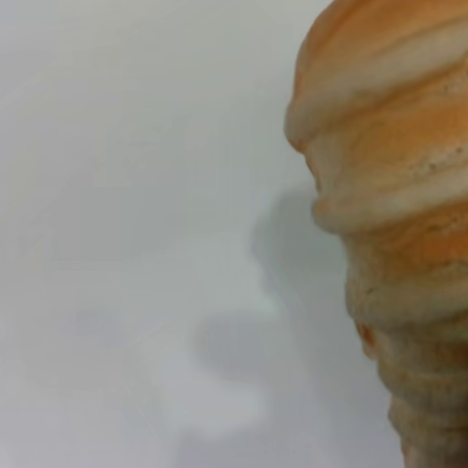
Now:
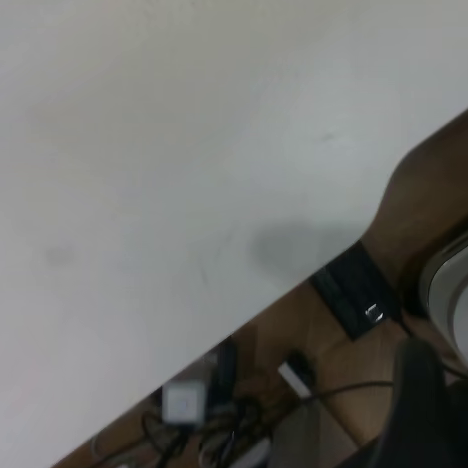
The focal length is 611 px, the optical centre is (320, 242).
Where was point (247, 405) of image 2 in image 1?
out of view
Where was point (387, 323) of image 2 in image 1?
out of view
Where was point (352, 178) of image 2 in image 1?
out of view
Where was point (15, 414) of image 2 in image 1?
out of view
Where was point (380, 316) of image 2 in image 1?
out of view
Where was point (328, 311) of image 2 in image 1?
out of view
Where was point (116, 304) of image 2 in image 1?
out of view
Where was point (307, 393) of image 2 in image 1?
out of view
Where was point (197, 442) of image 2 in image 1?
out of view
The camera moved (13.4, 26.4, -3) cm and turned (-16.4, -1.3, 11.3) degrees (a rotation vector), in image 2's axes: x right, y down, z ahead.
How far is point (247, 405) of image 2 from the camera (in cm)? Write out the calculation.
In image 1: out of view, so can't triangulate
Depth ≈ 124.0 cm
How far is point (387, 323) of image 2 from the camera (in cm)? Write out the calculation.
In image 1: out of view, so can't triangulate
Depth ≈ 124.1 cm
